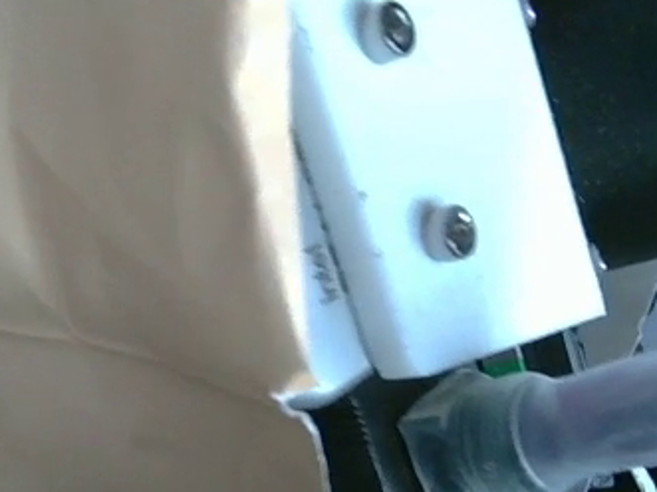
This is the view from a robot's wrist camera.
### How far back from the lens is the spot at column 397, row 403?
8.1 centimeters.

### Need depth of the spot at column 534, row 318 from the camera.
8.4 centimeters.

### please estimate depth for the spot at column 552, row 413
7.5 centimeters.

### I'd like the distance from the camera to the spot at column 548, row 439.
7.4 centimeters.

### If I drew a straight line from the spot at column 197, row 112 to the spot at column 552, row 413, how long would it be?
4.3 centimeters.

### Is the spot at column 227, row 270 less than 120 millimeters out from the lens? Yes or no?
Yes.

